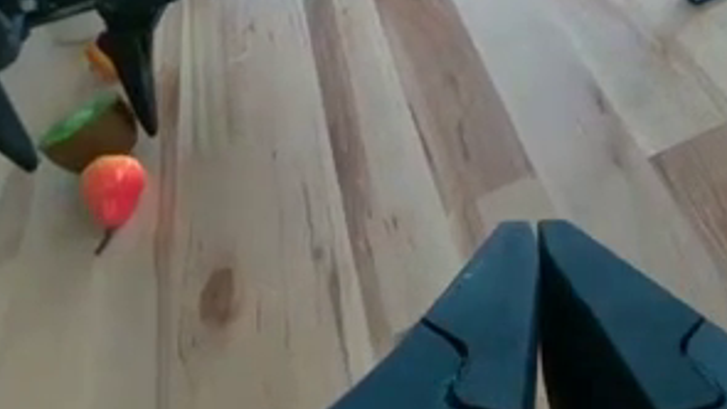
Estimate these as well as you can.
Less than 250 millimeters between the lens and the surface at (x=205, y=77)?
no

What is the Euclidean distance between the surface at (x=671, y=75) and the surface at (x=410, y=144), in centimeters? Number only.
12.8

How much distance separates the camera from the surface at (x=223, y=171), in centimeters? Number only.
43.6

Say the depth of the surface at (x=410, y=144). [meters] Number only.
0.389

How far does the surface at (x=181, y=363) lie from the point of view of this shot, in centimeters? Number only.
36.0

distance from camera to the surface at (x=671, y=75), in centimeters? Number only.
34.4

